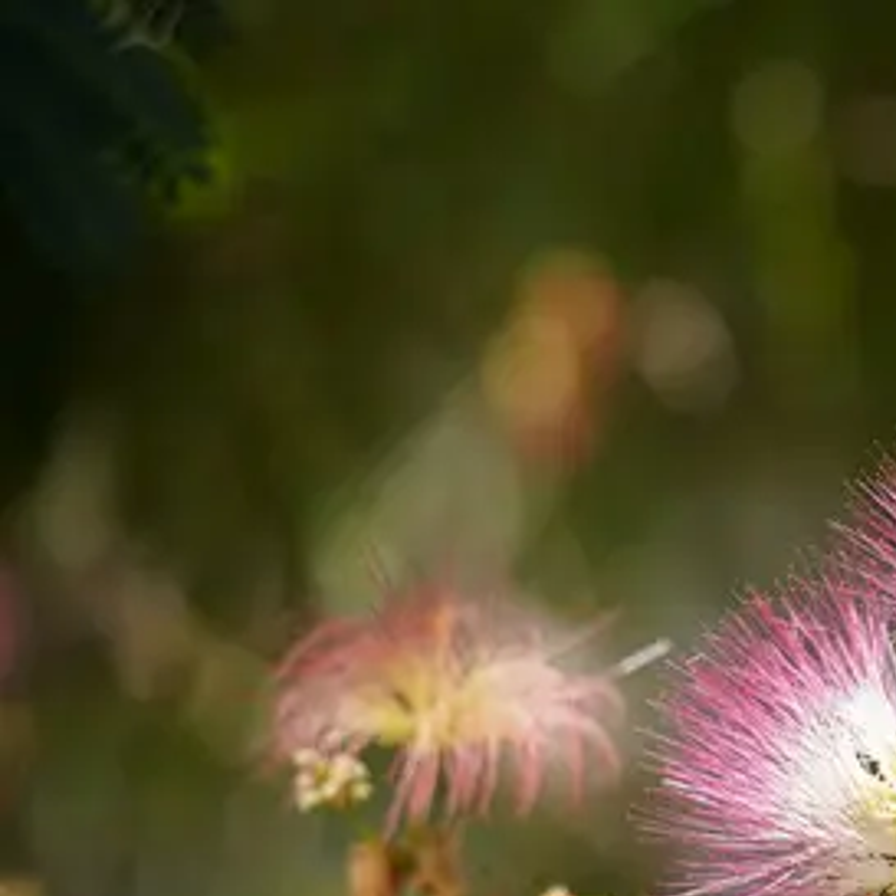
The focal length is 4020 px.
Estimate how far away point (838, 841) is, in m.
0.453
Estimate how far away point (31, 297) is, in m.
0.671
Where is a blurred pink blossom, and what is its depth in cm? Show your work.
Position in the image: (448, 704)
Edges: (277, 684), (612, 720)
Span in the image = sqrt((612 - 277)^2 + (720 - 684)^2) = 337 px
Real span ≈ 4.4 cm
Depth = focal length * real span / span in the image = 4020 * 4.4 / 337 = 52.5 cm
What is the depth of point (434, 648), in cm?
52.0
